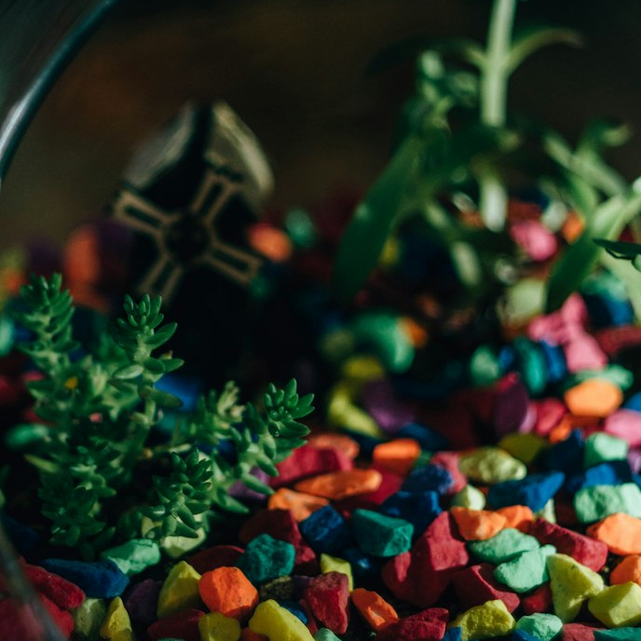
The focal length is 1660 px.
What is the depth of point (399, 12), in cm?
35.7
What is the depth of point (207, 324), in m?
0.295
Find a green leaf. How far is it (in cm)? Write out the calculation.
Position in the image: (376, 219)
Opposite edges: (338, 295), (418, 135)
Apparent size = √((418 − 338)² + (295 − 135)²) = 179 px
Actual size ≈ 3.1 cm
Distance = focal length × actual size ÷ apparent size = 1660 × 3.1 ÷ 179 = 28.7 cm
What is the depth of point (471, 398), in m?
0.297
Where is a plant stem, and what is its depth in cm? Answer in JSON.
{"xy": [498, 68], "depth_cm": 30.8}
